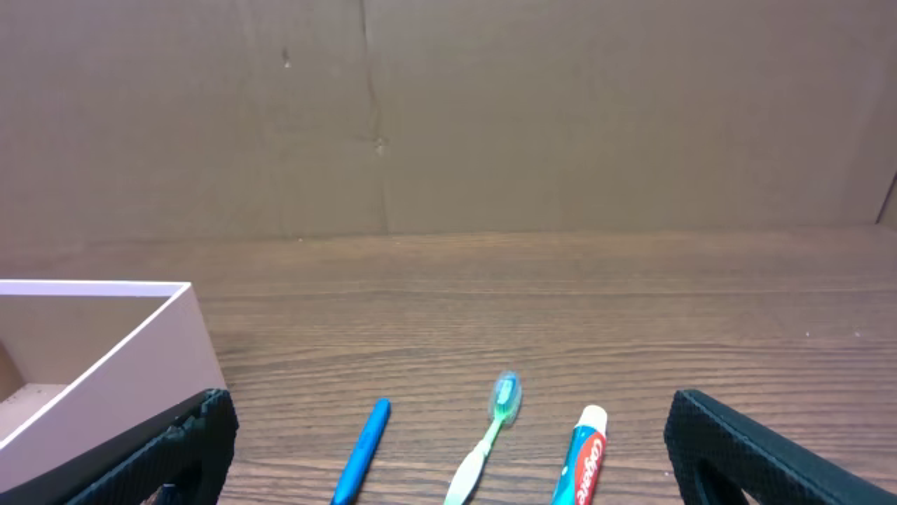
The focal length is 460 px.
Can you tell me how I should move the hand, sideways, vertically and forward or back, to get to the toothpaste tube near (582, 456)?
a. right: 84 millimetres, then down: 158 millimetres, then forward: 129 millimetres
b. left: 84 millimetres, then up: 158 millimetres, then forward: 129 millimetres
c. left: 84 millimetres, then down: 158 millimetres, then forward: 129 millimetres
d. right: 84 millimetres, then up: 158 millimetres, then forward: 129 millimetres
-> a.
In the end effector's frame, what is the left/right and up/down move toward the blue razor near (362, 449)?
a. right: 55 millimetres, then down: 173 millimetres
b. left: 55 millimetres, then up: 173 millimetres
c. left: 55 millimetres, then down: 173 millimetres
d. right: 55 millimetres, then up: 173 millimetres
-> c.
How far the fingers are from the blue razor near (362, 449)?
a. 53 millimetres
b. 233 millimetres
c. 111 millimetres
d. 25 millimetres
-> b.
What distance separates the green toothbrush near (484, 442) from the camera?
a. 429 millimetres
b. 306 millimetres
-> b.
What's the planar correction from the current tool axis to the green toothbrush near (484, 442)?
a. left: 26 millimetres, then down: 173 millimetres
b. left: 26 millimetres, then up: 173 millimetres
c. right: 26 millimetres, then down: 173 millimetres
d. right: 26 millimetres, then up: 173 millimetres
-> c.
